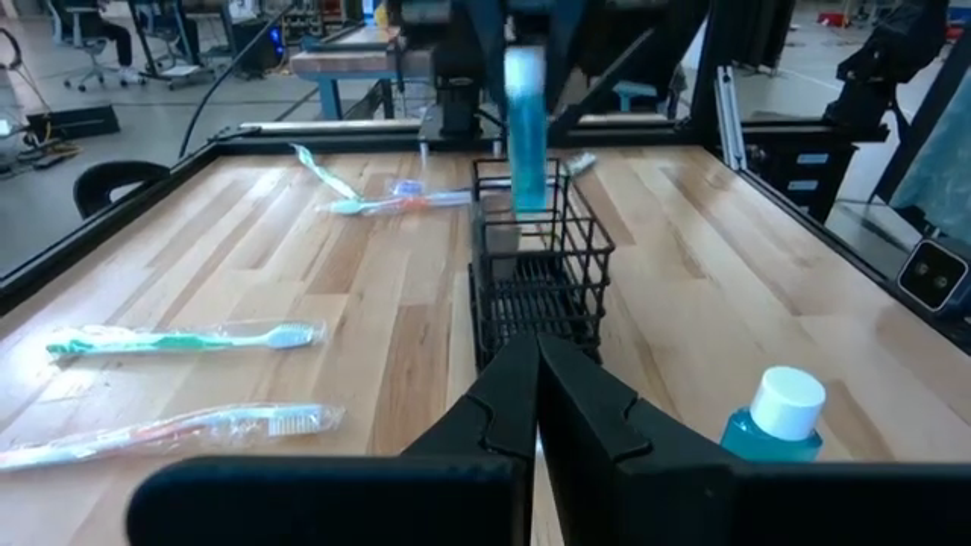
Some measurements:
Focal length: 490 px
### The gripper is over the white cap at column 791, row 396 and must go to the toothbrush at column 295, row 334. Which way across the image should it move, right or left?
Left.

### Scanning the photo from top to bottom, do you reach the toothbrush at column 295, row 334 after the blue bottle at column 769, row 434?
No.

### If I widen the canvas only on the side opposite where the toothbrush at column 295, row 334 lies relative to the gripper, do I extend the left or right edge?
Right.

### Suppose the white cap at column 791, row 396 was the goal and the gripper had been traveling to the left as the camera sees it. Has it stopped short or overshot?
Overshot.

